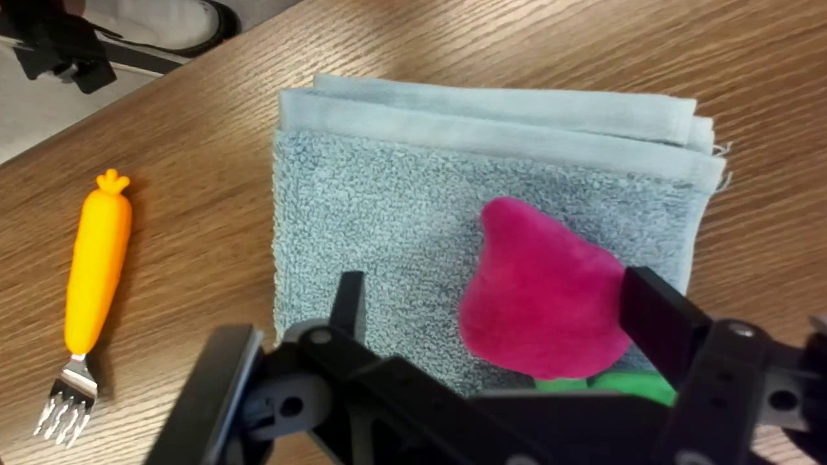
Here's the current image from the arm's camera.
[request] how wide the pink toy at 541,299 is, in mm? Digits only.
[reply] 50
[request] From the towel at 400,152, how far is the pink toy at 541,299, in mm? Digits only.
[reply] 83
[request] What's the depth to the towel at 400,152, in mm? Digits only.
[reply] 198
